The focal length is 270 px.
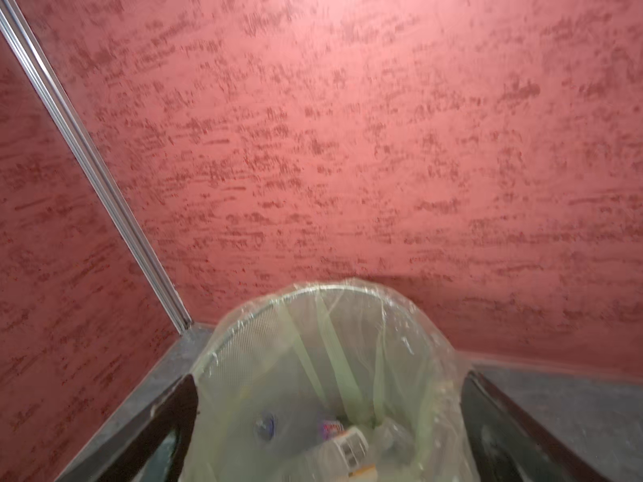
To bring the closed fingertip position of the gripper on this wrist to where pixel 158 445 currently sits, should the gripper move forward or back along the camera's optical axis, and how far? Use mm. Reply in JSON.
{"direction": "back", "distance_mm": 18}

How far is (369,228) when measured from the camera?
1.617 ft

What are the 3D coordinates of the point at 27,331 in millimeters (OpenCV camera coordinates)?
(-581, 167, 548)

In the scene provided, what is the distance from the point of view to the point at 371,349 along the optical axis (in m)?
0.38

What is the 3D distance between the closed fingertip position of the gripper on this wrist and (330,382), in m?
0.40

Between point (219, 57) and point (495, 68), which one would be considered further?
point (219, 57)

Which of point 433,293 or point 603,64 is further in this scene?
point 433,293

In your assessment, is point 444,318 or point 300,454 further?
point 444,318

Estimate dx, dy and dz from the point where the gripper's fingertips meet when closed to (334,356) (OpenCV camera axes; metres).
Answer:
(0.021, 0.119, 0.329)

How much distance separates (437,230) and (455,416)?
29.4 centimetres

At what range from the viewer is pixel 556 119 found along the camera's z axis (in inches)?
13.03

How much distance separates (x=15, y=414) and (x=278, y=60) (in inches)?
30.65

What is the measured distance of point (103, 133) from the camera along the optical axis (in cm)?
59.6

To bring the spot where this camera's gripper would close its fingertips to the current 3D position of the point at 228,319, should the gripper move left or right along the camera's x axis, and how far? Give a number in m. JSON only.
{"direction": "left", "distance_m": 0.123}

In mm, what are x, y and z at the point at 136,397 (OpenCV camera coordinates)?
(-441, 348, 660)

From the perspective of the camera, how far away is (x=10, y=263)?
52.6cm

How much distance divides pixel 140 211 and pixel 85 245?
0.431 feet

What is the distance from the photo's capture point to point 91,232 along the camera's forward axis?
647mm

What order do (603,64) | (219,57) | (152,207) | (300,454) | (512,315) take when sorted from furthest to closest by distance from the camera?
(152,207)
(512,315)
(219,57)
(300,454)
(603,64)

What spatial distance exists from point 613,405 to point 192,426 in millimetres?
644

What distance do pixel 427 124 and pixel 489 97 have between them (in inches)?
3.05

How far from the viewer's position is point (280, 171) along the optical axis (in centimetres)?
49.2

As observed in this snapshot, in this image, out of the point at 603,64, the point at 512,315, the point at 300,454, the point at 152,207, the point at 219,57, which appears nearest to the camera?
the point at 603,64

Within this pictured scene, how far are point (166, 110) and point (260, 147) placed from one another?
0.20 m

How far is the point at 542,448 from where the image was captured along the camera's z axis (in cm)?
6.1

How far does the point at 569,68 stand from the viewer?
304mm

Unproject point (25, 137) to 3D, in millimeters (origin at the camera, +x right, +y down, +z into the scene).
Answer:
(-589, -193, 543)
